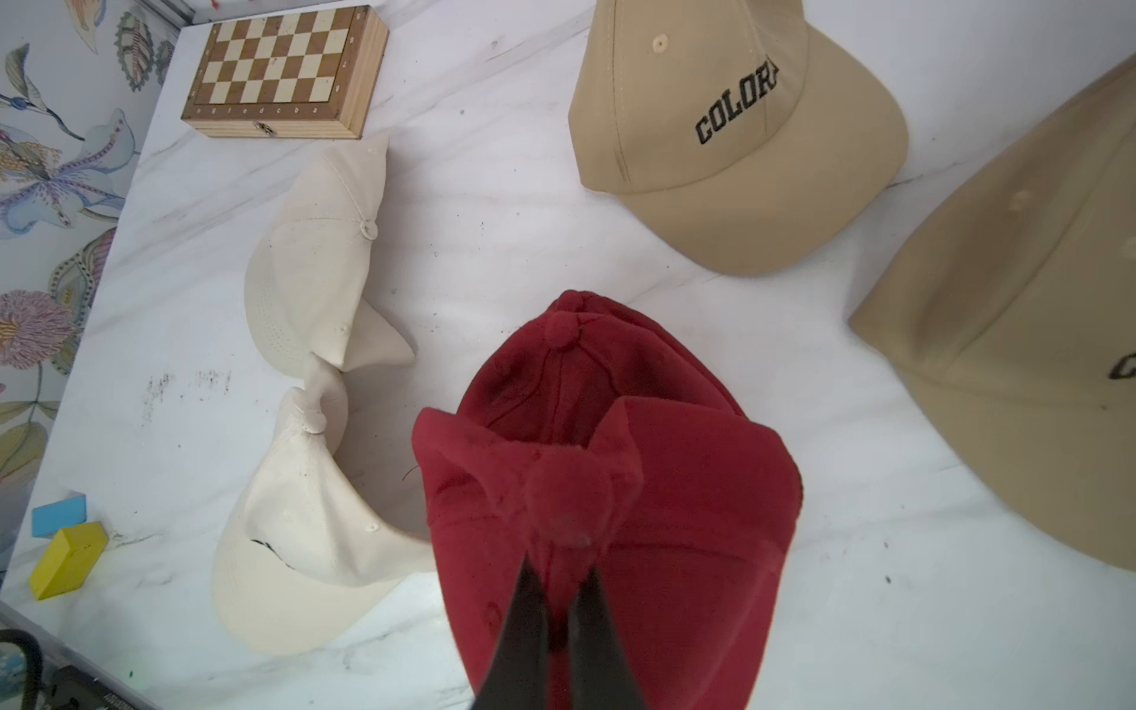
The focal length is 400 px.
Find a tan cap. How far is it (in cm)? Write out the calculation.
Pixel: (739, 131)
Opposite edges: (571, 137), (907, 137)
Size in pixels = 907 - 571 = 336 px
Real size ≈ 21.4 cm
Distance from the camera = focal length * real size / size in pixels = 400 * 21.4 / 336 = 25.5 cm
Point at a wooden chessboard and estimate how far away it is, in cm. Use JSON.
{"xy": [286, 80], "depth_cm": 40.9}
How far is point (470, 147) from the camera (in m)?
0.364
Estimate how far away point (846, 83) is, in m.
0.264
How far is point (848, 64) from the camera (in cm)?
27.0
